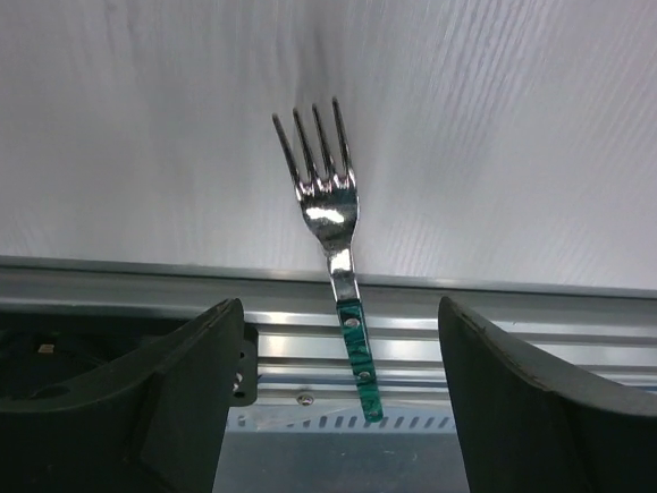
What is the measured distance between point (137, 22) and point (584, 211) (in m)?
0.188

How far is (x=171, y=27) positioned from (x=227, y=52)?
17mm

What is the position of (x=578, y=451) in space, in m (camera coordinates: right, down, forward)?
(0.034, 0.028, 0.060)

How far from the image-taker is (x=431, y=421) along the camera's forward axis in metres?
0.319

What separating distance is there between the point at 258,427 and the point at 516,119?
261 mm

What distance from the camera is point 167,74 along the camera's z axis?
145mm

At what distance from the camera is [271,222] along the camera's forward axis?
190 mm

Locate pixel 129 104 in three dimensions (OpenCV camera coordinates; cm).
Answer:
(-6.8, -4.8, 15.2)

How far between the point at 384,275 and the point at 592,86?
0.115 meters

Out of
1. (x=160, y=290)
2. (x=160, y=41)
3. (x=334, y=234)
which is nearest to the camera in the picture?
(x=160, y=41)

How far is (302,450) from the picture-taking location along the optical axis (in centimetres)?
34.6

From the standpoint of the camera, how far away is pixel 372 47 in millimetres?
141

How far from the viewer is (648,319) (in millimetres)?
249

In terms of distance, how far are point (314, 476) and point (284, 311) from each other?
0.765 ft

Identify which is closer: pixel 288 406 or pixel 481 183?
pixel 481 183

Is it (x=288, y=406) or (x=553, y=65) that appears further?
(x=288, y=406)

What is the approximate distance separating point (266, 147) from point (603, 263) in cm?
17.4

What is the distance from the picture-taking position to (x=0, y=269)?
20.3 centimetres

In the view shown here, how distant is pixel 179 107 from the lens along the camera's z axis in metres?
0.153

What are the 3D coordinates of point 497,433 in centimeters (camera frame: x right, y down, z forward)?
(3.5, 3.9, 9.1)

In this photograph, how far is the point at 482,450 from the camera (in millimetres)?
100

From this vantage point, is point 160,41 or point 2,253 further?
point 2,253

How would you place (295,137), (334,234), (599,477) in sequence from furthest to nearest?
(334,234) > (295,137) > (599,477)
